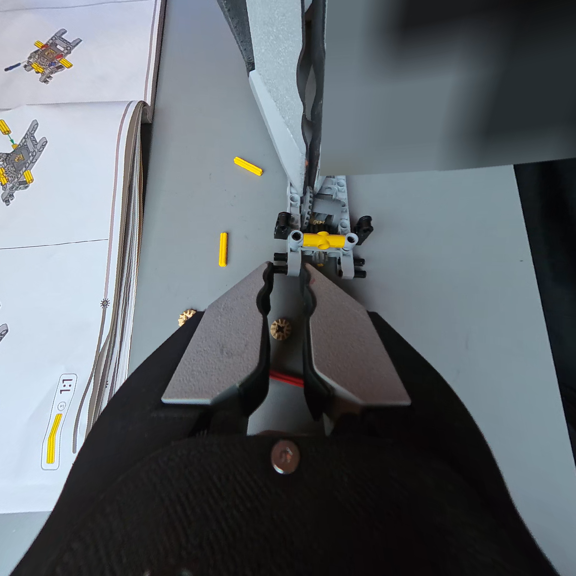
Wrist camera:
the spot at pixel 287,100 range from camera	0.122 m
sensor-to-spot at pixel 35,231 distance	0.162 m
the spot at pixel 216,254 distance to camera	0.163 m
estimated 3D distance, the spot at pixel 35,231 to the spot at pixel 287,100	0.183 m
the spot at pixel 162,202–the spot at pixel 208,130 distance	0.070 m
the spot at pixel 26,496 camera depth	0.127 m
